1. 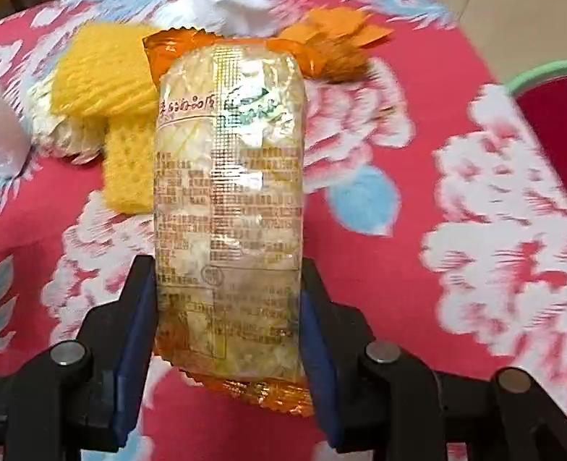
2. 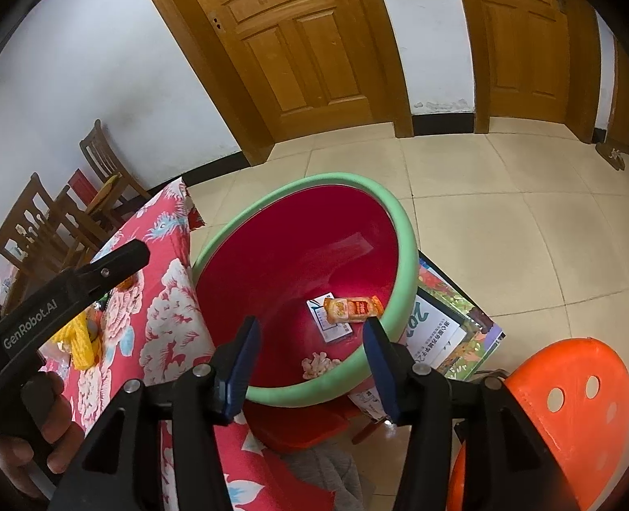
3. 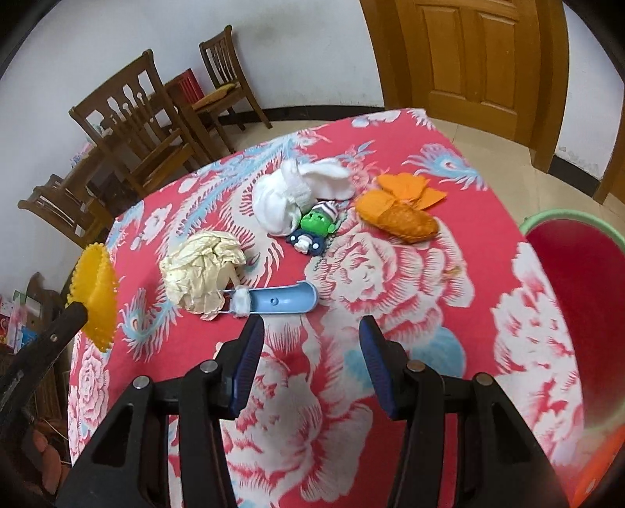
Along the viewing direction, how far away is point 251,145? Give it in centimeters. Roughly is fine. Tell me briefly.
157 cm from the camera.
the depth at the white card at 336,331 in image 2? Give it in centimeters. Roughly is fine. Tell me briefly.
Looks like 40 cm.
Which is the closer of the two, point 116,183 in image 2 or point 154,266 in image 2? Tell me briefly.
Should be point 154,266 in image 2.
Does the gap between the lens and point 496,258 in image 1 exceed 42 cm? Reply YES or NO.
NO
